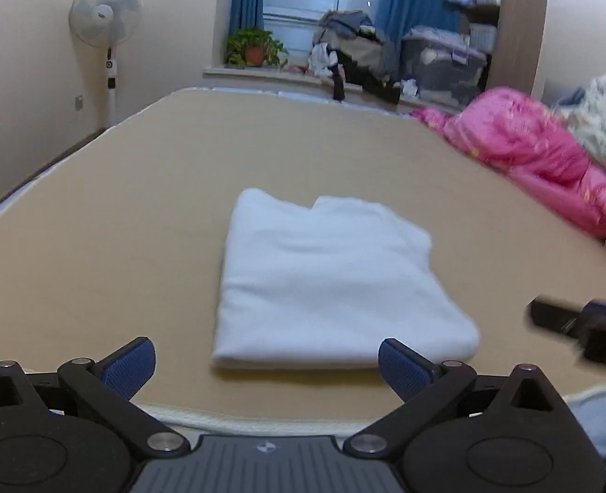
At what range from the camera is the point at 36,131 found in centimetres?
138.8

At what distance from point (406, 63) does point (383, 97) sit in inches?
21.56

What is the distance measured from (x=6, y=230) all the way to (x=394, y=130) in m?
1.31

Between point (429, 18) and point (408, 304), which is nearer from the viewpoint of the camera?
point (408, 304)

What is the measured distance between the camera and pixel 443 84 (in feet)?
6.84

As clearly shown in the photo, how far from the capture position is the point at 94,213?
0.48 meters

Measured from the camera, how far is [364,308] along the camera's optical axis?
34.7cm

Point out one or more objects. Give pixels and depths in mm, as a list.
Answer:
- standing fan [107, 25]: 1437 mm
- pink quilt [548, 157]: 1008 mm
- white garment [324, 282]: 358 mm
- tan mattress [93, 235]: 437 mm
- potted plant [253, 46]: 2160 mm

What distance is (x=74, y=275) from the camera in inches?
14.21

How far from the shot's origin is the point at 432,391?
82 mm

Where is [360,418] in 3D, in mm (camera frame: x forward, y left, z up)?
(276, -54, -149)

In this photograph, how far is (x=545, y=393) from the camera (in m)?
0.07

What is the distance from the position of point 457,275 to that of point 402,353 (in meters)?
0.44

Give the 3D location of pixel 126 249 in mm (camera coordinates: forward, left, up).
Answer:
(422, 235, -2)

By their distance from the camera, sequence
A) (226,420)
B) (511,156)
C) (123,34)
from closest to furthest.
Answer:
1. (226,420)
2. (511,156)
3. (123,34)

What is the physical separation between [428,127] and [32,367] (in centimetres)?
173.7

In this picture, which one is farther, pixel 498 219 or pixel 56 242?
pixel 498 219

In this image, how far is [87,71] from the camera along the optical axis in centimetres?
166.3
